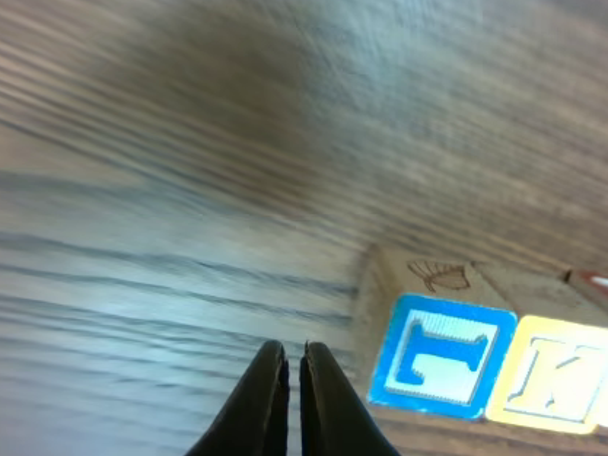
Query: The blue block sideways from the fingers: how far (cm)? Roughly is fine.
Result: Right 4 cm
